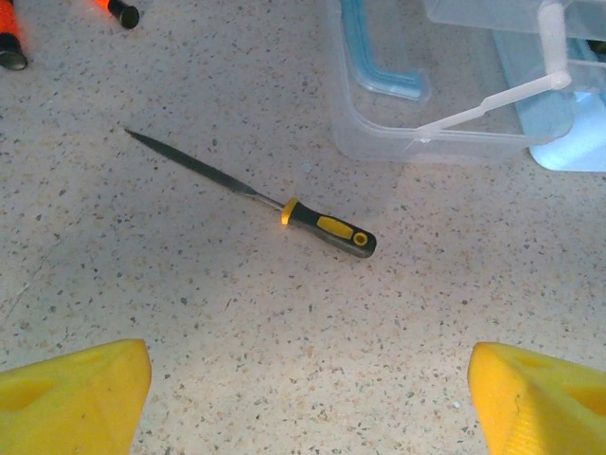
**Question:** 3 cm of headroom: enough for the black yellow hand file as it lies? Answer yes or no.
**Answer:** yes

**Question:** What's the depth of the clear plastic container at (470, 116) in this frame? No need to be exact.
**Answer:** 22 cm

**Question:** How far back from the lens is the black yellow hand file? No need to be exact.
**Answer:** 22 cm

